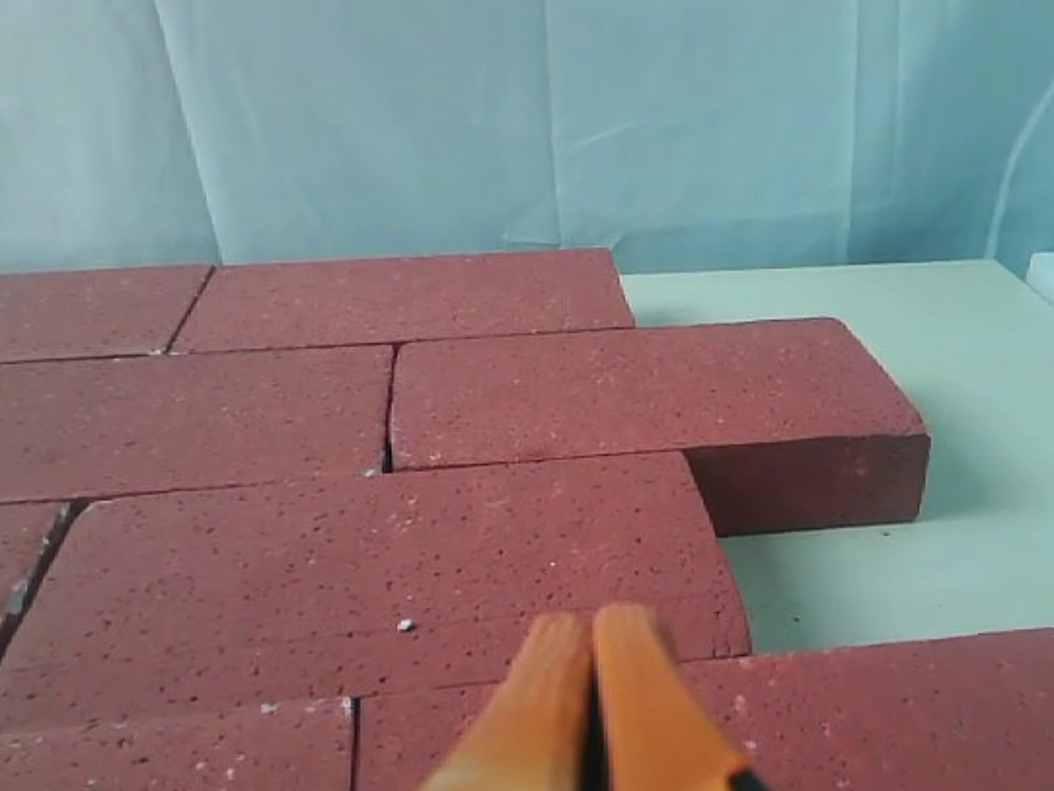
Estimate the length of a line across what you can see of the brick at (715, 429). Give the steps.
Physical size ≈ 22.9 cm
Opposite edges: (393, 449), (920, 417)
Size in the image = √((920 - 393)² + (449 - 417)²) = 528 px
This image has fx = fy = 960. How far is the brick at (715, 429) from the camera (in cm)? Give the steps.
Distance from the camera = focal length · physical size / size in the image = 960 · 22.9 / 528 = 41.6 cm
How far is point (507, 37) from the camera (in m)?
0.63
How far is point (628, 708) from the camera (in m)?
0.09
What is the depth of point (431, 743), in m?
0.27
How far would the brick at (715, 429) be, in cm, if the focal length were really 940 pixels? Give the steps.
Distance from the camera = focal length · physical size / size in the image = 940 · 22.9 / 528 = 40.8 cm
